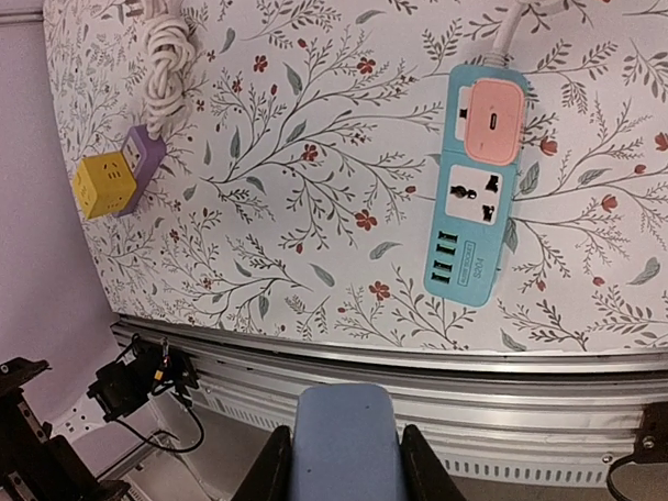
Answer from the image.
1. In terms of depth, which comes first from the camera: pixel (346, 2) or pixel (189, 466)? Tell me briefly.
The nearer one is pixel (346, 2).
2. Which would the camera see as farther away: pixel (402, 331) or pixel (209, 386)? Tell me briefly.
Looks like pixel (209, 386).
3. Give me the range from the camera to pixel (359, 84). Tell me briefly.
Depth: 0.265 m.
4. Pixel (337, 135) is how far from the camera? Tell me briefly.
Approximately 0.290 m.
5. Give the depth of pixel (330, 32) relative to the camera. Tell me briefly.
0.260 m or so.
